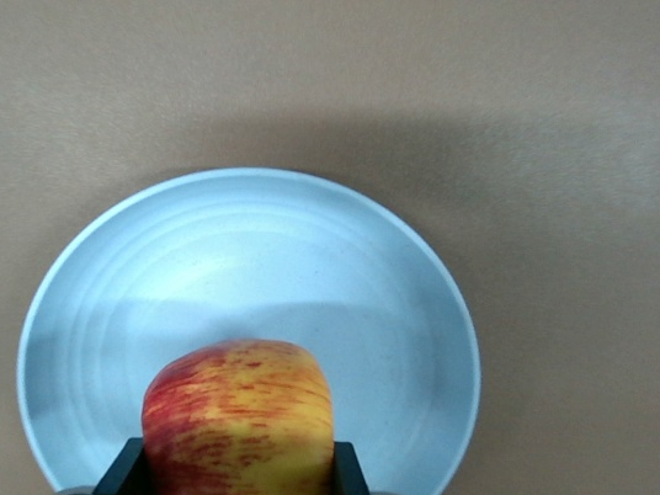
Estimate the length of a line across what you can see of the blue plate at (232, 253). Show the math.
Physical span ≈ 18.9 cm
Opposite edges: (27, 320), (476, 348)
Span in the image = √((476 - 27)² + (348 - 320)²) = 450 px
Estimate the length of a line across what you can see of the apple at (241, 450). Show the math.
Physical span ≈ 5.3 cm
Opposite edges: (145, 450), (333, 450)
Span in the image = 333 - 145 = 188 px
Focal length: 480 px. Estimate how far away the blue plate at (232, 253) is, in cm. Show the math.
Depth = focal length × physical span / span in the image = 480 × 18.9 / 450 = 20.2 cm
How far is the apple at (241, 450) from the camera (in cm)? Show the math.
Depth = focal length × physical span / span in the image = 480 × 5.3 / 188 = 13.5 cm
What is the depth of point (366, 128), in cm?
19.7
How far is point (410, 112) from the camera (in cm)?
19.6
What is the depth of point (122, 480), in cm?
12.9
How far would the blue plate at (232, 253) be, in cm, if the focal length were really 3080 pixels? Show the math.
Depth = focal length × physical span / span in the image = 3080 × 18.9 / 450 = 129.4 cm
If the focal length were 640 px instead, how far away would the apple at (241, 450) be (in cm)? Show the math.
Depth = focal length × physical span / span in the image = 640 × 5.3 / 188 = 18.0 cm
